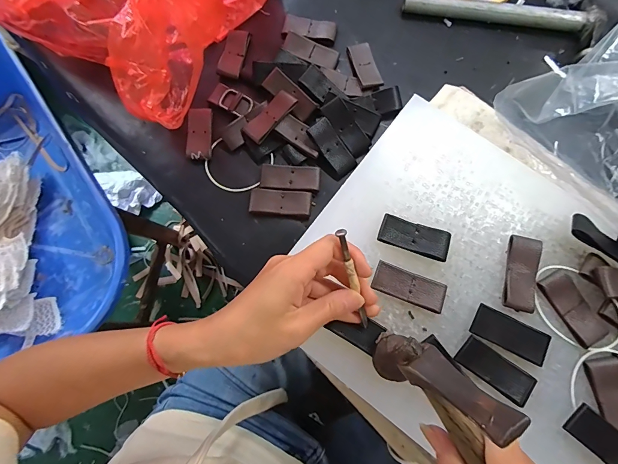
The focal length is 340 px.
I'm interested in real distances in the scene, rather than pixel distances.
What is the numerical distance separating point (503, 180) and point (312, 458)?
1.207 feet

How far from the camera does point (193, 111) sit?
373mm

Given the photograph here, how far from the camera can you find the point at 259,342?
0.746ft

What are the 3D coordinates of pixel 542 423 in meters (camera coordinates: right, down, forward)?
(0.186, 0.152, 0.274)

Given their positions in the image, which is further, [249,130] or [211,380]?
[211,380]

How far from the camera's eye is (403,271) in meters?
0.299

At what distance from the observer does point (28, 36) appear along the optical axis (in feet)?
1.282

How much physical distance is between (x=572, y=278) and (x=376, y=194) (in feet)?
0.600

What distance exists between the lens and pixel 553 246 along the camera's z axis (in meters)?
0.304

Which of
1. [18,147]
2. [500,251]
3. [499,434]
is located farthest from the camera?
[18,147]

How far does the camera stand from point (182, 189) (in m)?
0.369

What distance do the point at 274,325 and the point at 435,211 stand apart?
181mm

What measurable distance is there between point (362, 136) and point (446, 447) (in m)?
0.284

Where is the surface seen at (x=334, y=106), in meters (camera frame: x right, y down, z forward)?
(0.028, -0.134, 0.361)

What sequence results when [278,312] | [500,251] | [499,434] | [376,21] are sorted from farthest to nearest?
[376,21] → [500,251] → [278,312] → [499,434]

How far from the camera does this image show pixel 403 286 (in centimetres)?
29.5

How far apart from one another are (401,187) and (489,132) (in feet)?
0.393

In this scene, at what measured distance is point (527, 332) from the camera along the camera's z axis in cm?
28.6

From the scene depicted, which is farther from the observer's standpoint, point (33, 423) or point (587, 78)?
point (587, 78)

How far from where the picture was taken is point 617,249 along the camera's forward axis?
28.8 centimetres

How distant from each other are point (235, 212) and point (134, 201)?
2.742 ft

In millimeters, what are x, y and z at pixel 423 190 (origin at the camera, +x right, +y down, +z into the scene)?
(107, -39, 317)
